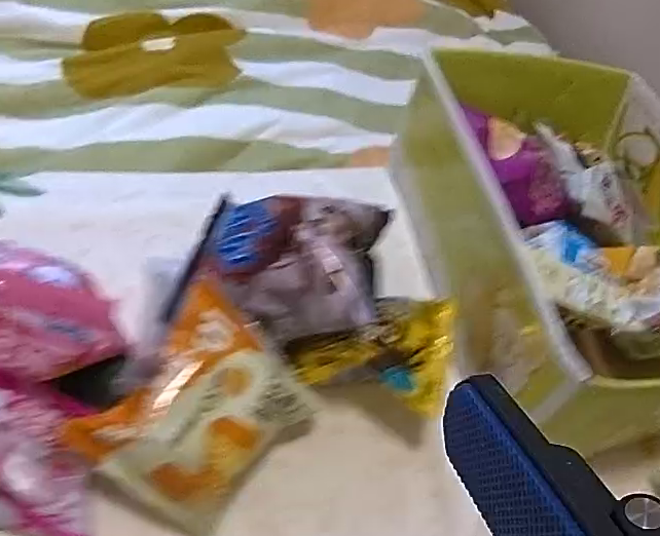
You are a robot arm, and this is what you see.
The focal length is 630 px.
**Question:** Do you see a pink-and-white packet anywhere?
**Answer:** Yep.

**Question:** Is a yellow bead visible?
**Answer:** Nope.

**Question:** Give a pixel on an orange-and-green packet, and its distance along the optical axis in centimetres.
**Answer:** 215,422, 31.5 centimeters

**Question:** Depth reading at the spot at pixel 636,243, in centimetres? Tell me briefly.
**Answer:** Close to 57.2 centimeters.

